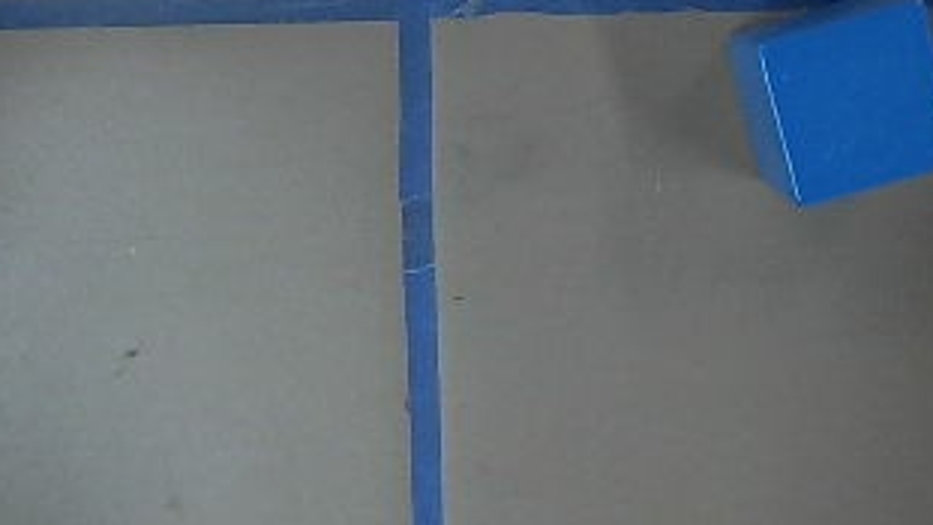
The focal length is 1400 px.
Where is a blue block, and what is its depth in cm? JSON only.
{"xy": [841, 88], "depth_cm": 39.3}
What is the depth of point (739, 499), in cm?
46.7
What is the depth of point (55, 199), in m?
0.442
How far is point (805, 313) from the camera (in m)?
0.457
